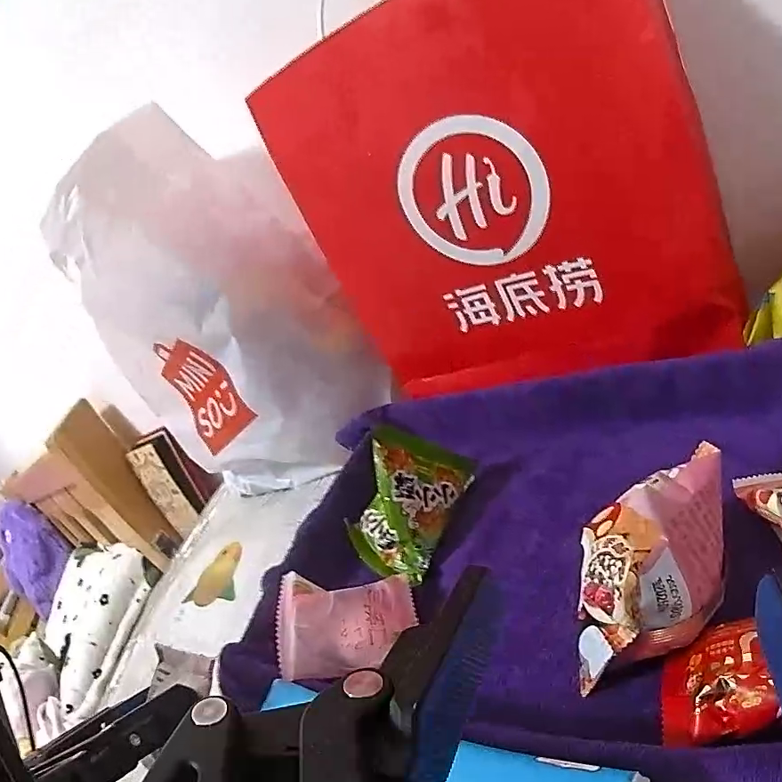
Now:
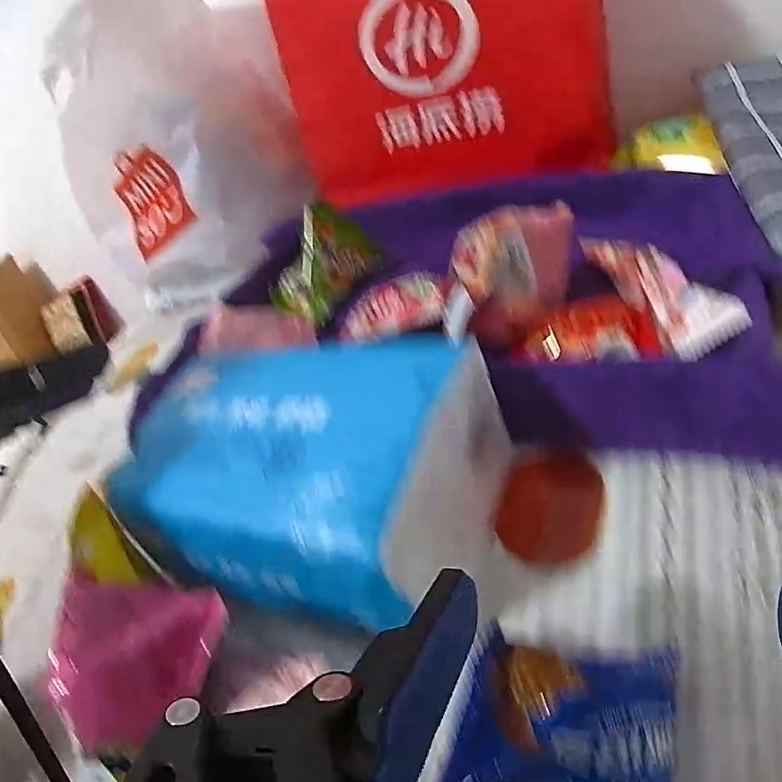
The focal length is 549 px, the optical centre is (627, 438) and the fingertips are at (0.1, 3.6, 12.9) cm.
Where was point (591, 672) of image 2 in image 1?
out of view
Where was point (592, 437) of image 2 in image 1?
out of view
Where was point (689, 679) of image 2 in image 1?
out of view
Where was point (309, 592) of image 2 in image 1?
out of view
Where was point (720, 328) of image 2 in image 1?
out of view
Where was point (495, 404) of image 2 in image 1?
out of view
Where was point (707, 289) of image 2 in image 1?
out of view
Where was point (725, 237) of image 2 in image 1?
out of view
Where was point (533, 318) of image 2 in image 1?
[691, 640]
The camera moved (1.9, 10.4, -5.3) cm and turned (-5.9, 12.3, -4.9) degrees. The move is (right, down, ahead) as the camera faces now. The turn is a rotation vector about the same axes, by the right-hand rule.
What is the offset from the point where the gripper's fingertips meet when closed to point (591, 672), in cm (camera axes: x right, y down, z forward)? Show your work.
Same point in image 1: out of view, so can't triangulate
Estimated depth ≈ 14.1 cm
Right of the camera ≈ -1.0 cm
Down from the camera ≈ 6.4 cm
From the fingertips = (right, down, depth) - fingertips = (-1.0, 6.4, 14.1) - (0.1, 3.6, 12.9) = (-1.1, 2.8, 1.2) cm
If I closed now, would that point be between the fingertips? no
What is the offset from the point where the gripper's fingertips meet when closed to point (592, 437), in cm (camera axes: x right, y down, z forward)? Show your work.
Same point in image 1: out of view, so can't triangulate
Estimated depth ≈ 20.8 cm
Right of the camera = (x - centre x) * depth / focal length = (592 - 627) * 20.8 / 549 = -1.3 cm
Down from the camera = (y - centre y) * depth / focal length = (437 - 438) * 20.8 / 549 = 0.0 cm
From the fingertips = (right, down, depth) - fingertips = (-1.3, 0.0, 20.8) - (0.1, 3.6, 12.9) = (-1.4, -3.6, 7.9) cm
If I closed now, would that point be between the fingertips? no
